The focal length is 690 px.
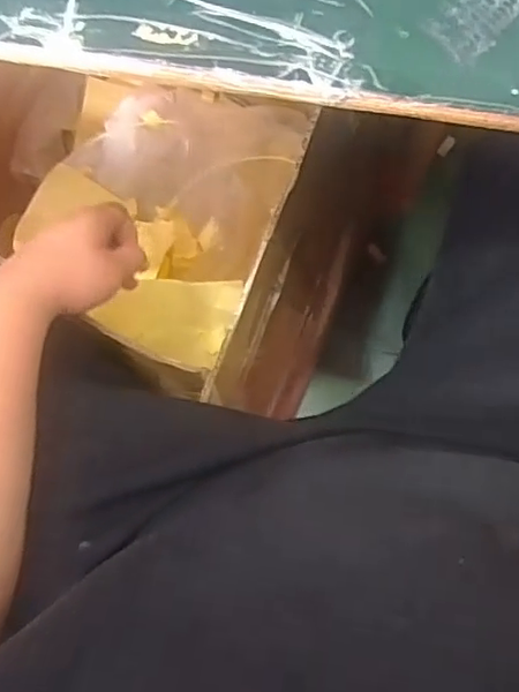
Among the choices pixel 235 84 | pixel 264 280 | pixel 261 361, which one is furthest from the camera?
pixel 261 361

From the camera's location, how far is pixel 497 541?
319mm

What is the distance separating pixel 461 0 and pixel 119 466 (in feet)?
1.168

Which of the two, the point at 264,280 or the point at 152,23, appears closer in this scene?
the point at 152,23

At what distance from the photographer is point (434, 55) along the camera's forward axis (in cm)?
34.3

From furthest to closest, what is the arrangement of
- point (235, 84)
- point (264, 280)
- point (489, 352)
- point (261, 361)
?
1. point (261, 361)
2. point (264, 280)
3. point (489, 352)
4. point (235, 84)

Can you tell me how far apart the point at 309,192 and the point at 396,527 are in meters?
0.335

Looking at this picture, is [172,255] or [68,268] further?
[172,255]

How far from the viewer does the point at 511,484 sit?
1.162 ft

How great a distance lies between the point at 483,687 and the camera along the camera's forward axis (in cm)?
24.7

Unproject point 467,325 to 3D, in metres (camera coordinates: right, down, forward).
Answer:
(0.146, -0.015, 0.475)

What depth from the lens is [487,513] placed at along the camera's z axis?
1.100ft

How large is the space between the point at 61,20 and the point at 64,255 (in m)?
0.177

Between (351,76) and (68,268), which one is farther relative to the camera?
(68,268)

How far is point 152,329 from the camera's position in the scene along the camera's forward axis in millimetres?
721

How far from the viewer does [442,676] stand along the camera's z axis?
253 mm

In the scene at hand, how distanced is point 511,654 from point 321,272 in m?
0.506

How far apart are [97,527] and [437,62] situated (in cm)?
34.6

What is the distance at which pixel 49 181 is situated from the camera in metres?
0.753

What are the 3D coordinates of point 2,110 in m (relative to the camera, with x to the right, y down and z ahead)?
(-0.280, -0.260, 0.757)

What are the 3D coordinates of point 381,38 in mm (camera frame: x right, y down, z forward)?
(64, -162, 346)

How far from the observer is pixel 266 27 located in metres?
0.357

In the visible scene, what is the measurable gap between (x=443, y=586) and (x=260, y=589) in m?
0.076
